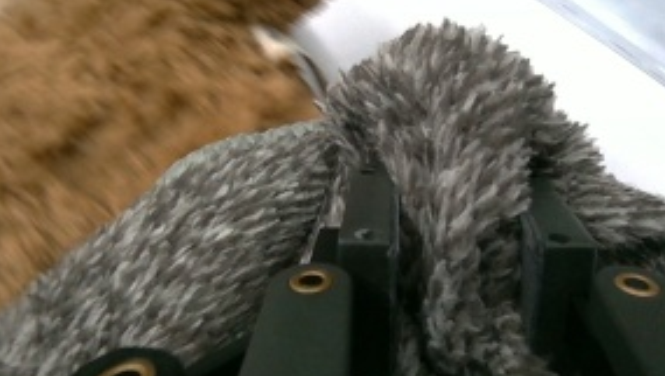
### Which sits further from the lens, the surface at (285, 145) or the bear at (96, 103)?
the bear at (96, 103)

### The surface at (439, 78) nearer to the lens than the surface at (283, 22)?
yes

### In this picture, how far from the camera is the cloth at (449, 173)?
85 mm

